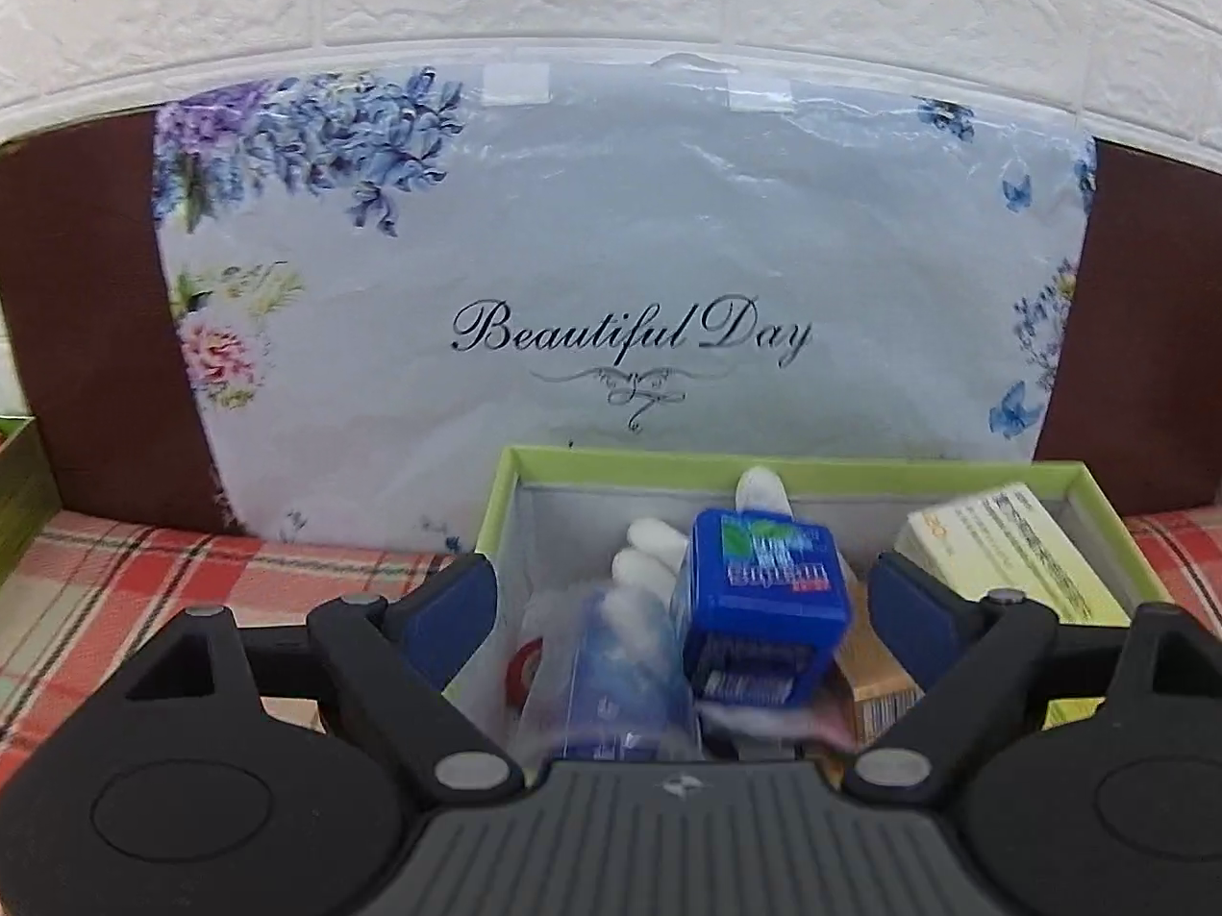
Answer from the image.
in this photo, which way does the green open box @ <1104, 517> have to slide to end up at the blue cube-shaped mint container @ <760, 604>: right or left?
Left
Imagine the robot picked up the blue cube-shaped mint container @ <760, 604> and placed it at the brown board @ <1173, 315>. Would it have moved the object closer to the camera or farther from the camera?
Farther
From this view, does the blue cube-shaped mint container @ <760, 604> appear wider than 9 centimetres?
No
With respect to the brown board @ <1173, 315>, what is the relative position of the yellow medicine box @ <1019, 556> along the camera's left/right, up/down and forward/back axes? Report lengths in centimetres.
16.8 centimetres left, 11.1 centimetres down, 10.6 centimetres back
